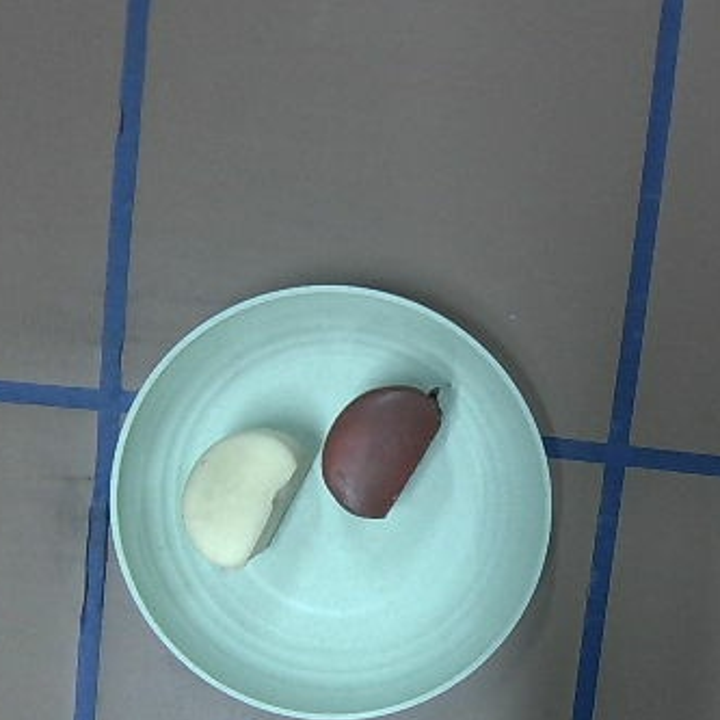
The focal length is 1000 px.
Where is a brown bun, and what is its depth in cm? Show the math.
Pixel: (372, 448)
Endpoints: (339, 504), (410, 388)
Size in the image = sqrt((410 - 339)**2 + (504 - 388)**2) = 136 px
Actual size ~ 6.0 cm
Depth = focal length * actual size / size in the image = 1000 * 6.0 / 136 = 44.1 cm
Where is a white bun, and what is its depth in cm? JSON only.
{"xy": [241, 498], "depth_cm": 43.7}
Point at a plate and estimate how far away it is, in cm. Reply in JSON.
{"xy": [357, 643], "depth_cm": 48.2}
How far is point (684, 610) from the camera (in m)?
0.49
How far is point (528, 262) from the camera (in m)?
0.47
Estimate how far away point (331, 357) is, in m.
0.47
